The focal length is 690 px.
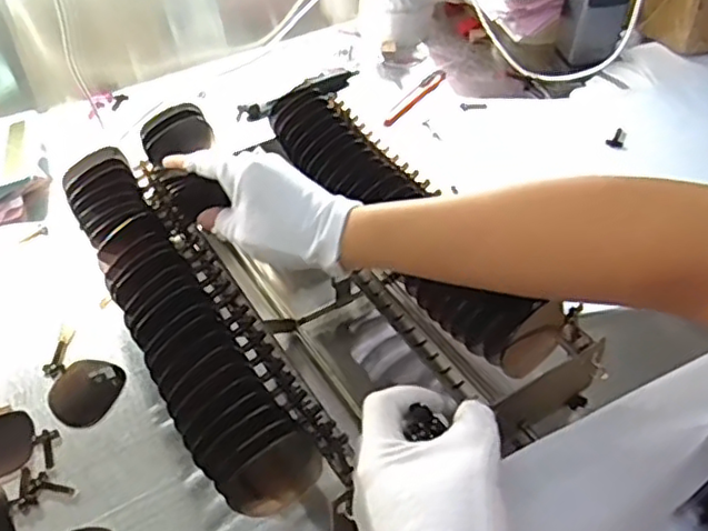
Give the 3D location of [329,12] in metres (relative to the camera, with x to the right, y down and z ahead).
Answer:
(-0.033, -0.338, 0.908)

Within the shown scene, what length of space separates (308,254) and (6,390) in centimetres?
24.6

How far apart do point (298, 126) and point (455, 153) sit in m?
0.215

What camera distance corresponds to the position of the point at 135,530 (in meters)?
0.418

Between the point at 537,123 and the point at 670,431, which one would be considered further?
the point at 537,123

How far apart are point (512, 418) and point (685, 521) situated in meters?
0.156

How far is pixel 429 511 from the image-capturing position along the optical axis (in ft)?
1.018

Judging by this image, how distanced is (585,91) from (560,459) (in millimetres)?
500

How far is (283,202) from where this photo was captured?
43.9cm

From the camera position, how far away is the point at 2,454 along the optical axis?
1.472ft

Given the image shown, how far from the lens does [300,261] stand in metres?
0.441

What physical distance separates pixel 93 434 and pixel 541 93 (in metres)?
0.591

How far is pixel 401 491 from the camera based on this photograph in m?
0.322

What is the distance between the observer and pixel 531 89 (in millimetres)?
793

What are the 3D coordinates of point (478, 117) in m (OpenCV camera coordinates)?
(0.132, -0.159, 0.744)

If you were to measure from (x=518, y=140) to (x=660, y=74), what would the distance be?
199 millimetres

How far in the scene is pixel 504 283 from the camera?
40.0 centimetres

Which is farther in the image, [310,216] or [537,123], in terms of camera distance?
[537,123]

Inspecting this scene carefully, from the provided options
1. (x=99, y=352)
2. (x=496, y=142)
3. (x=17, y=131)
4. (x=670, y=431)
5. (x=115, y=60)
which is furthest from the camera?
(x=115, y=60)

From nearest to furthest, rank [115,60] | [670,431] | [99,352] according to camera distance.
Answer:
[670,431]
[99,352]
[115,60]

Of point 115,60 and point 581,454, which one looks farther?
point 115,60

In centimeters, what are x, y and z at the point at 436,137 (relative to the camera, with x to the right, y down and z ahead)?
(8.4, -13.4, 72.0)

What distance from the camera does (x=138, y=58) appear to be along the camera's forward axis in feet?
2.714
